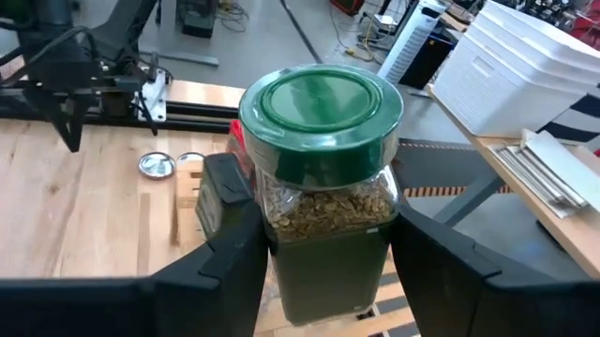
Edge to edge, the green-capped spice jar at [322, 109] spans 41 millimetres.
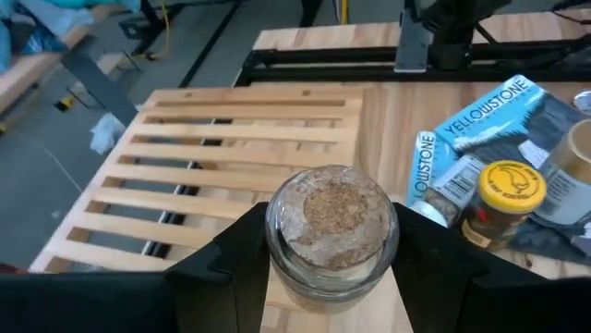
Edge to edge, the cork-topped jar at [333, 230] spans 41 millimetres.
